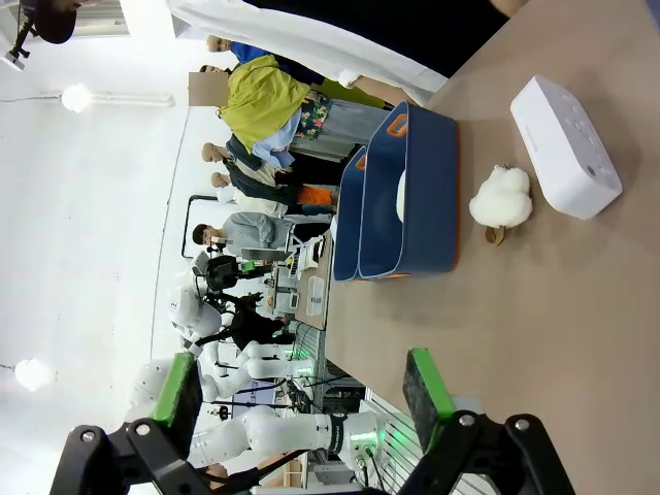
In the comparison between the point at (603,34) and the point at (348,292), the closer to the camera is the point at (603,34).
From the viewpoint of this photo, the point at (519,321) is 39.1 cm away.
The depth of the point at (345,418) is 107.5 cm.
